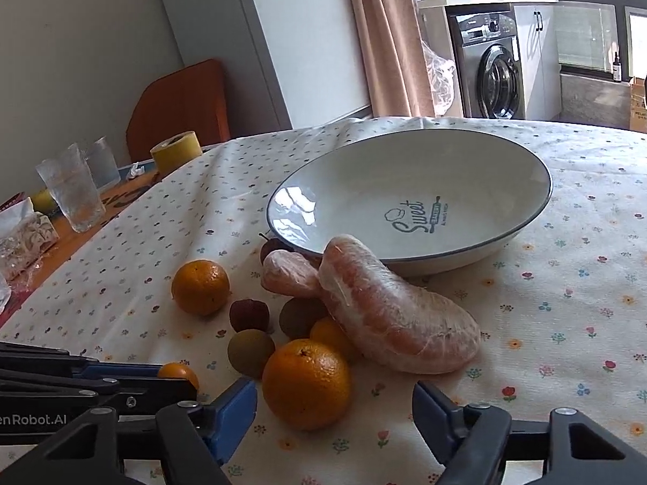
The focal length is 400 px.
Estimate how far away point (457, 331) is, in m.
0.185
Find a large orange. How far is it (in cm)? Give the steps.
Location: (305, 377)
Edges: (306, 339), (306, 430)
Apparent size = 430 - 339 = 91 px
Real size: about 4.2 cm
Depth = focal length * real size / apparent size = 400 * 4.2 / 91 = 18.5 cm
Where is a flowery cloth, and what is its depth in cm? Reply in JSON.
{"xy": [615, 309], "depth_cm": 18.5}
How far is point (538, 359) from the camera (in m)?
0.179
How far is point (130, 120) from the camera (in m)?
1.199
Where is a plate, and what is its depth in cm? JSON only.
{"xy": [433, 200], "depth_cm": 31.0}
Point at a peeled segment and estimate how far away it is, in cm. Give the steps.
Location: (403, 326)
Edges: (318, 270), (463, 364)
Apparent size = sqrt((463 - 318)^2 + (364 - 270)^2) = 173 px
Real size: about 8.4 cm
Depth = focal length * real size / apparent size = 400 * 8.4 / 173 = 19.4 cm
